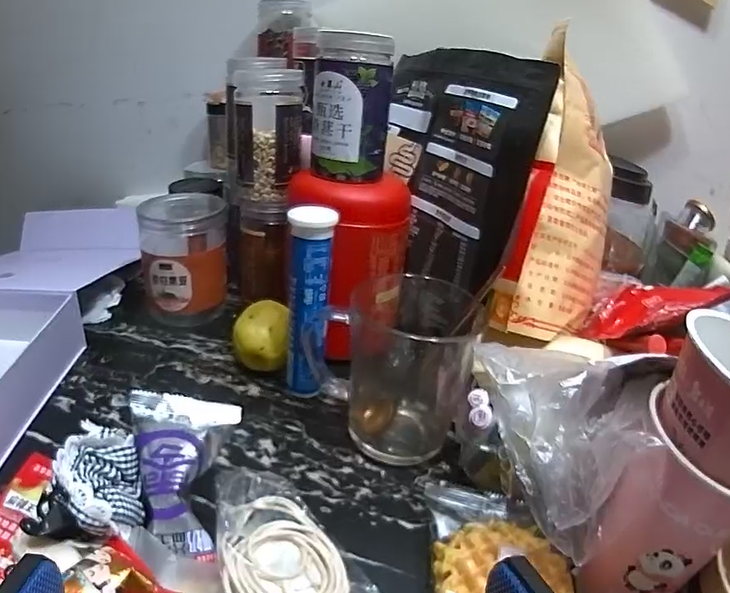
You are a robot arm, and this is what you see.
How far is the spot at pixel [15, 63] beyond the spot at pixel [568, 550] as seen from the camera, in centimeters? Roughly is fine.
39

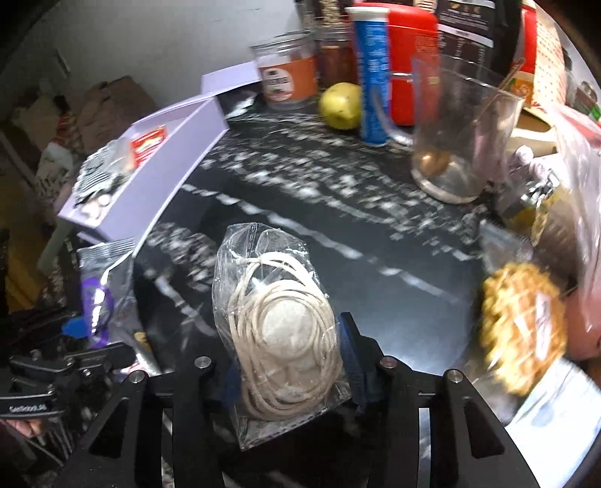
How far is the spot at pixel [129, 119] beyond the spot at pixel [274, 192] as seen from the camera, in centimeters? Roughly is fine.
41

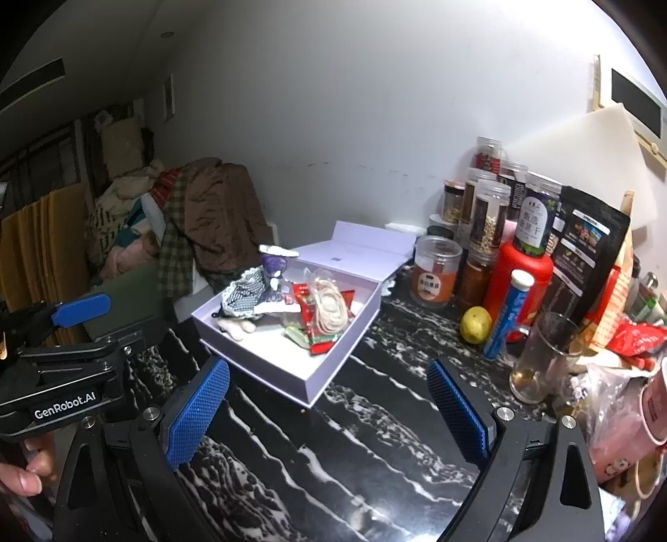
How far is the spot at pixel [241, 111] beyond the spot at pixel [296, 312] as seen from the camera, in centimeters? Roughly is fine.
50

